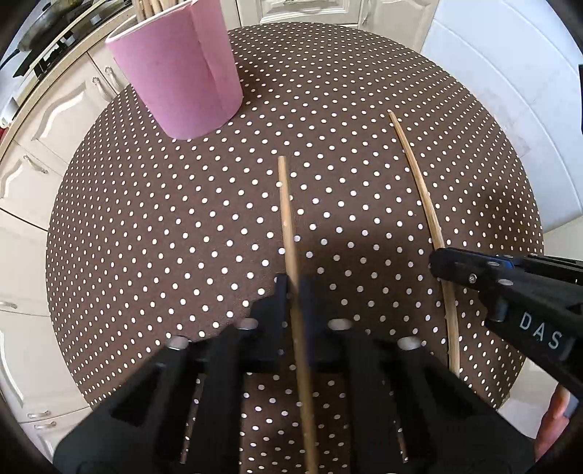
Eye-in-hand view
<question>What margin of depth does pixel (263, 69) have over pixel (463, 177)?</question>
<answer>About 4.2 centimeters.</answer>
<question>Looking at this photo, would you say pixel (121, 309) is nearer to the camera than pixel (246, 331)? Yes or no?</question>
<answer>No.</answer>
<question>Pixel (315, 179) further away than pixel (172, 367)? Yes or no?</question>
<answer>Yes.</answer>
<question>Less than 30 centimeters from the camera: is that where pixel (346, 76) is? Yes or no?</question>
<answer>Yes.</answer>
